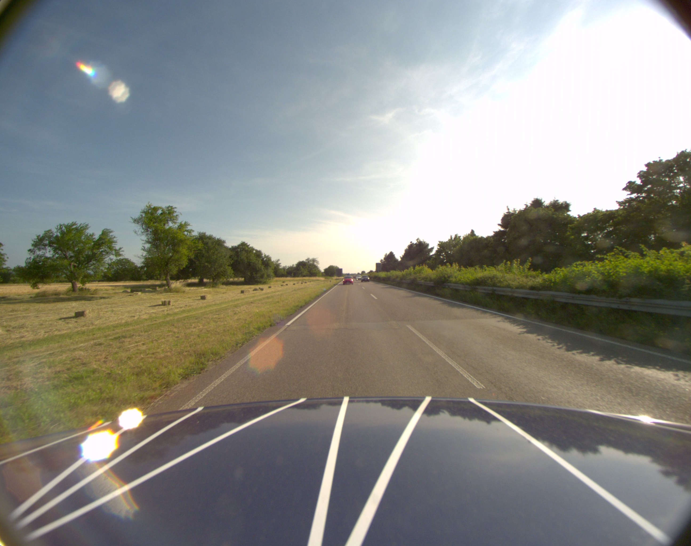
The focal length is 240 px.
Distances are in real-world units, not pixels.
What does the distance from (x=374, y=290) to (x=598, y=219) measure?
77.0ft

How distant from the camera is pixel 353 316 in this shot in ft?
32.0

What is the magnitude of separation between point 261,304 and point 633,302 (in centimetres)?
1686

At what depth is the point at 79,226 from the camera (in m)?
26.7

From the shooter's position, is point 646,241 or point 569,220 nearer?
point 646,241

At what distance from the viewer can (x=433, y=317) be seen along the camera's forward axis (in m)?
8.81

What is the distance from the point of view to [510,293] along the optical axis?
9814 millimetres

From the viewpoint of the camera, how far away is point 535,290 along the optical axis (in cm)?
840

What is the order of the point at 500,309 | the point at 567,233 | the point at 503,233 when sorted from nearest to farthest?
the point at 500,309, the point at 567,233, the point at 503,233

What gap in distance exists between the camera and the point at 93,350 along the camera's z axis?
6795 millimetres

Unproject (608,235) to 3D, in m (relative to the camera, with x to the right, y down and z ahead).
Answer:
(25.66, -3.92, 23.80)

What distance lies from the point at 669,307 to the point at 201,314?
1643 centimetres

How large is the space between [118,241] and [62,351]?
2886cm

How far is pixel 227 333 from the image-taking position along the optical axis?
7.56 m

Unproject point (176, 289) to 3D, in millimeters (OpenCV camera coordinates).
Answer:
(-18723, 1508, 26661)

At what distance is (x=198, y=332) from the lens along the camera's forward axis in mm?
8538

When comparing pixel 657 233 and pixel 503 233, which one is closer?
pixel 657 233

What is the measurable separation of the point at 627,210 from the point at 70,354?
35.3m

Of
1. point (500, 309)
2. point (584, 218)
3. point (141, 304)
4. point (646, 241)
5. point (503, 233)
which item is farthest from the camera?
point (503, 233)

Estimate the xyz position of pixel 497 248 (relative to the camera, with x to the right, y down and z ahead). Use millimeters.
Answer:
(27127, -4891, 43654)

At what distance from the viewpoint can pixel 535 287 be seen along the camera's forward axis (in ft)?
27.8

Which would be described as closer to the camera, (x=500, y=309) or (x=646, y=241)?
(x=500, y=309)

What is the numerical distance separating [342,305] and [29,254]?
3453 centimetres
